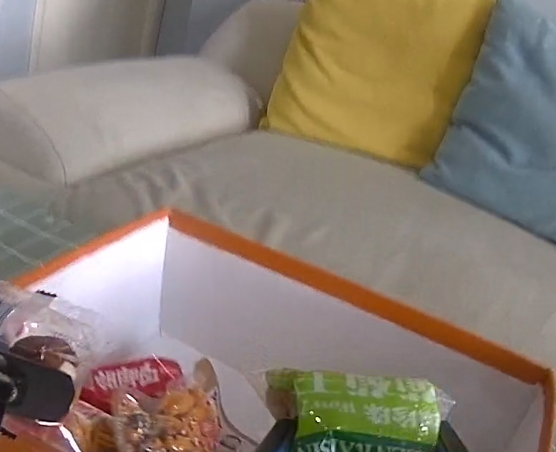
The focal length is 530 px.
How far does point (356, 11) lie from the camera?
99.7 centimetres

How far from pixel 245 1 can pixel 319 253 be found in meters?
1.080

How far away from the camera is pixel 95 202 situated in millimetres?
668

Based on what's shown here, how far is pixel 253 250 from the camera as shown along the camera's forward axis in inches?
14.47

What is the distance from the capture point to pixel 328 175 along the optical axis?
0.848 metres

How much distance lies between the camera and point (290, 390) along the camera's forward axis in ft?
0.437

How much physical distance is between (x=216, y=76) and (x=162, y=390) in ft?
2.980

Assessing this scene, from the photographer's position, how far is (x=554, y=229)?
783 millimetres

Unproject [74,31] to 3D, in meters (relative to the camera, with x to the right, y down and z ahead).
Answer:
(-0.994, -0.952, 2.338)

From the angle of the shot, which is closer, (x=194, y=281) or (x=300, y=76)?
(x=194, y=281)

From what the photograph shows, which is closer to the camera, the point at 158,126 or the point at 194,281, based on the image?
the point at 194,281

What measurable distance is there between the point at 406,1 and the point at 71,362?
38.00 inches

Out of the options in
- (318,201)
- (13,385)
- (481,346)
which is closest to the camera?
(13,385)

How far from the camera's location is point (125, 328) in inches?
15.51

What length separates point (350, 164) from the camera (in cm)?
92.2

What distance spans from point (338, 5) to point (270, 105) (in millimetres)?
250

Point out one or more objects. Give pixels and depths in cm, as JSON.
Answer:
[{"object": "green raisin bag", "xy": [364, 431], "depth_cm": 12.0}]

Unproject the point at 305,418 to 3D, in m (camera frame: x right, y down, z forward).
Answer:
(0.006, 0.046, 0.124)
